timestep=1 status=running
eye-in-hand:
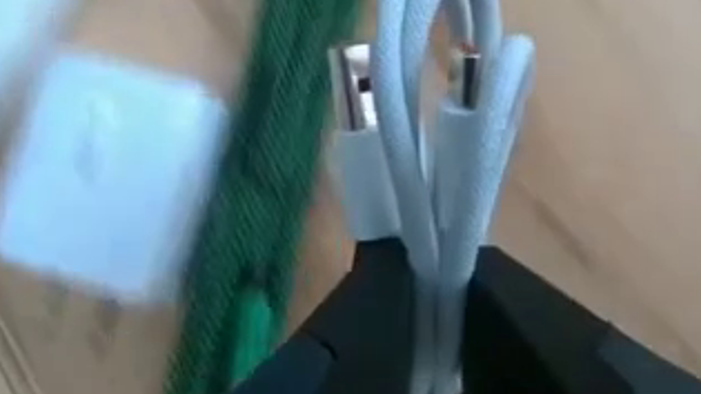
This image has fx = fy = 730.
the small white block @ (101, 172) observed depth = 0.147 m
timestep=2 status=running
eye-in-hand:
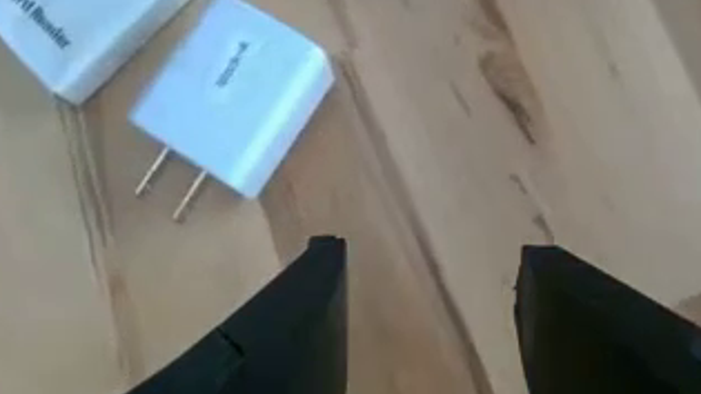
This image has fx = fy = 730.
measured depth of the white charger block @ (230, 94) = 0.192 m
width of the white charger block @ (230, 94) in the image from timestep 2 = 0.040 m
